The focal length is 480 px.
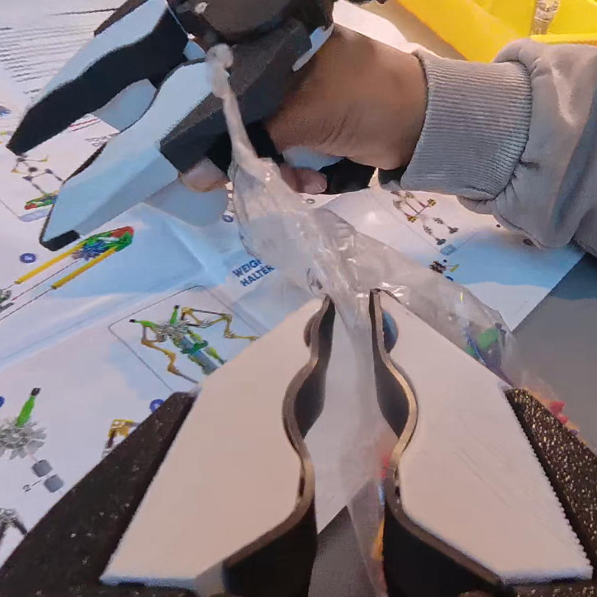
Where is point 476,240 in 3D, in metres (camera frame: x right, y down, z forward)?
(0.129, -0.038, 0.331)

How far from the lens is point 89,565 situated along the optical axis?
6.5 centimetres

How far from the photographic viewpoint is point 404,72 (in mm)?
242

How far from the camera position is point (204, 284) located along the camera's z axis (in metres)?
0.27

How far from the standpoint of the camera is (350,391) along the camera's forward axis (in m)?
0.18

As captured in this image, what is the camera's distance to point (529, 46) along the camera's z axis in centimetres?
26.5

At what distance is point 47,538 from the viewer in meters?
0.07

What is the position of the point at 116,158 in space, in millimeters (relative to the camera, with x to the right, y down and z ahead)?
(-68, -52, 208)

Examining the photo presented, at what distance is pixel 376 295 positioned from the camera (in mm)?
131

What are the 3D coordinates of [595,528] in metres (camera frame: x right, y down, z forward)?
(0.044, 0.034, 0.061)

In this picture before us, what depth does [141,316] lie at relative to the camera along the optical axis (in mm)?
254

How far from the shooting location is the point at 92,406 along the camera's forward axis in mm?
219
